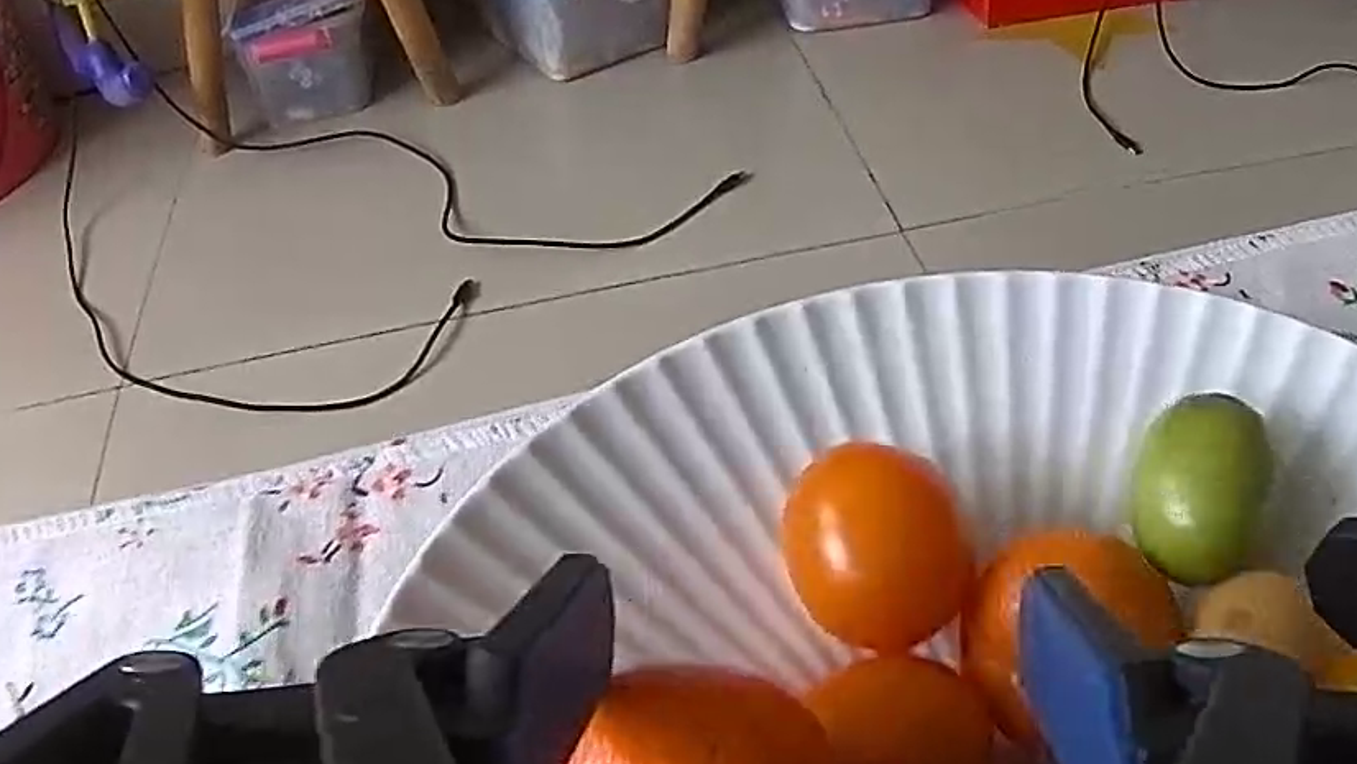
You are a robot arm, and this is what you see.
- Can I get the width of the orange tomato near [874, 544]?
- 2.8 centimeters
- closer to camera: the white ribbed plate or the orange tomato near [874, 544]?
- The orange tomato
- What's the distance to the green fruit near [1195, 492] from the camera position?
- 18.7 centimeters
